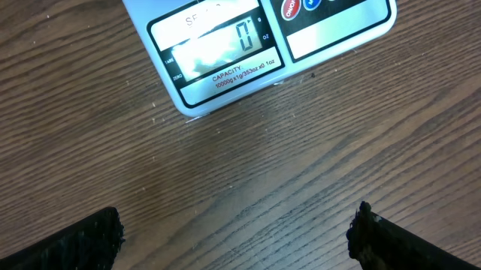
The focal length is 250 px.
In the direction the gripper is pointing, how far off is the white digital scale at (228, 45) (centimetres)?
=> 8.6
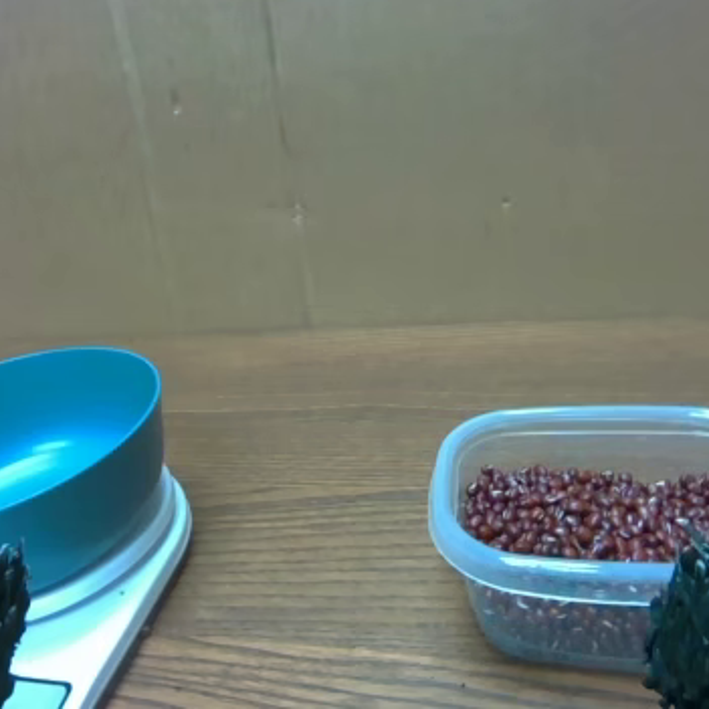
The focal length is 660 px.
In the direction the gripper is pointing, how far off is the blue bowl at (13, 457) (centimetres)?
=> 26.3
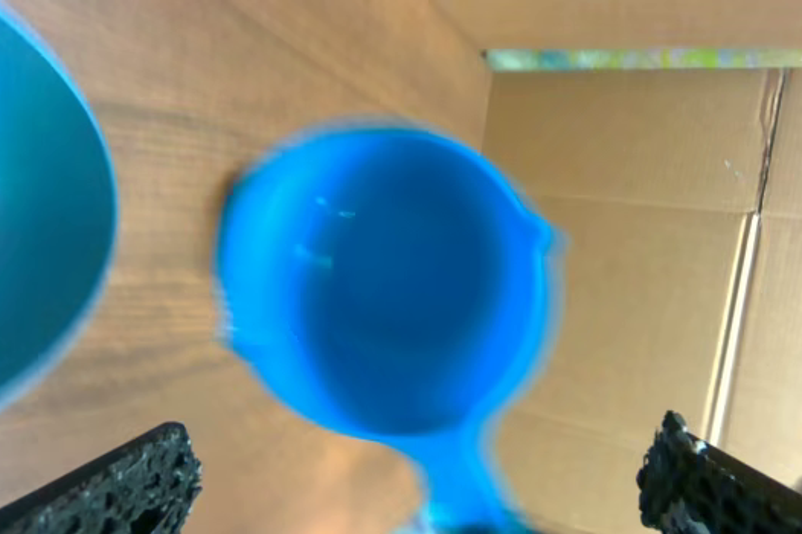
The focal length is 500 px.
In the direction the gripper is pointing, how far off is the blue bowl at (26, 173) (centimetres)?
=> 14.9
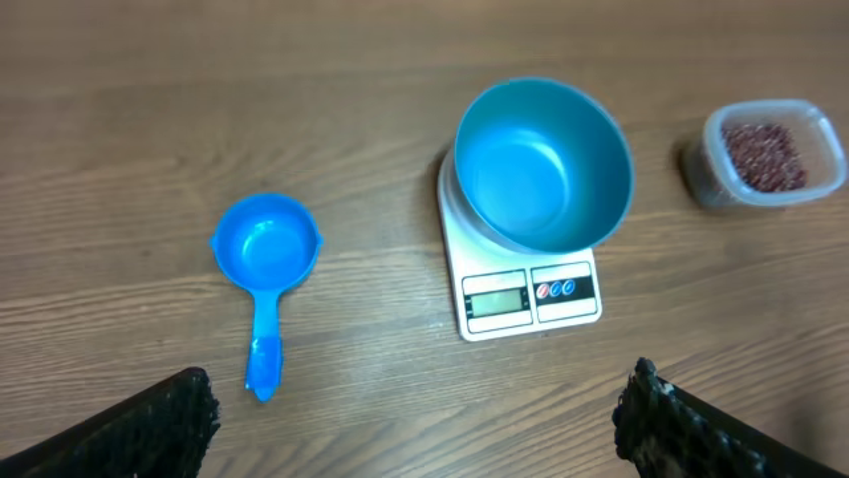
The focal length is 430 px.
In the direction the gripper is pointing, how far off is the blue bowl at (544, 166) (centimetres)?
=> 37.1
